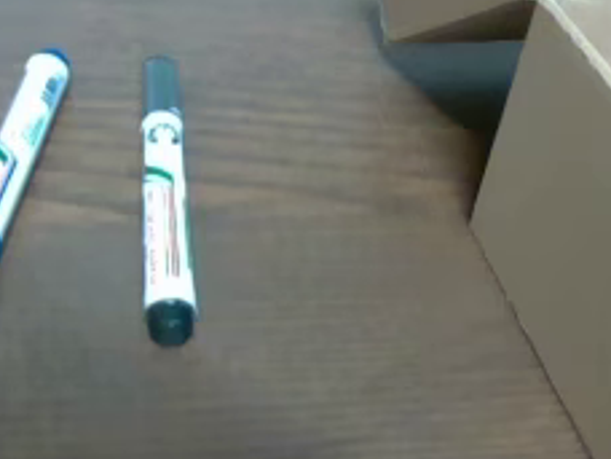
1. Next, the distance between the surface at (124, 267) and the surface at (558, 234). Answer in cm. A rough figure will do. Answer in JSON.
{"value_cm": 14}
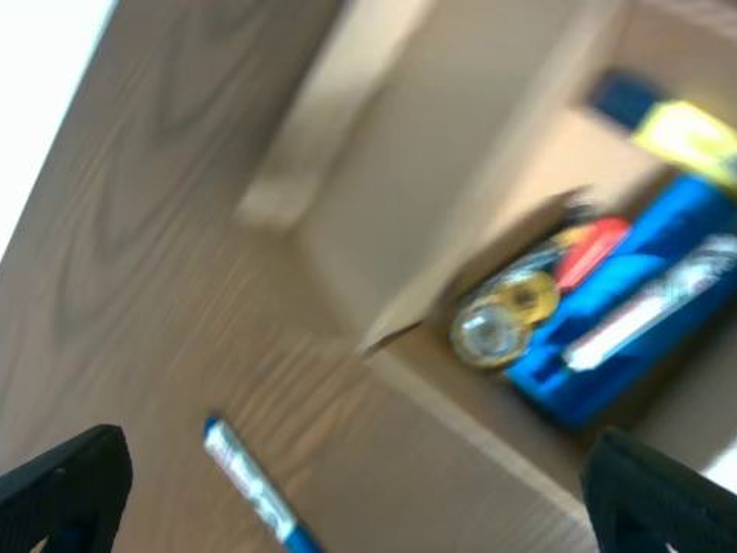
2. Next, the distance between the surface at (11, 59) and the surface at (510, 429). Answer in cm. A rough figure will do. Answer in JSON.
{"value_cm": 44}
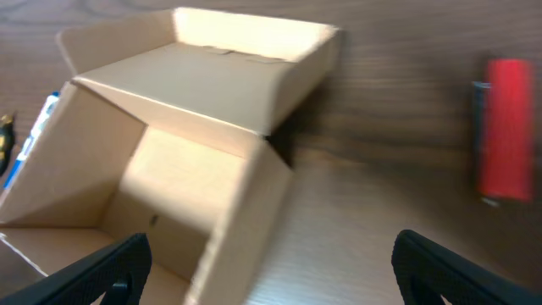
3. Next, the distance between the surface at (428, 220) and the surface at (203, 111). Answer in cm. A rough figure will do. Answer in JSON.
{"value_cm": 20}
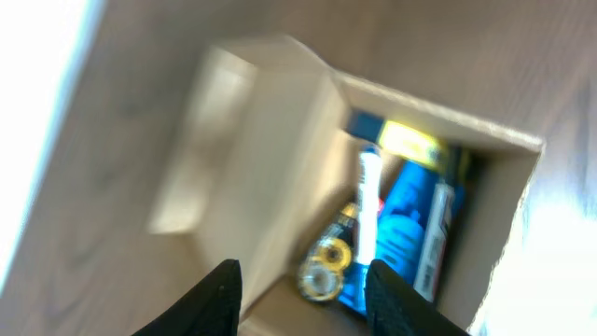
4. Next, the distance between the surface at (271, 75) and the surface at (224, 94). Answer in cm. A rough figure will do. Answer in JSON.
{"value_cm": 7}
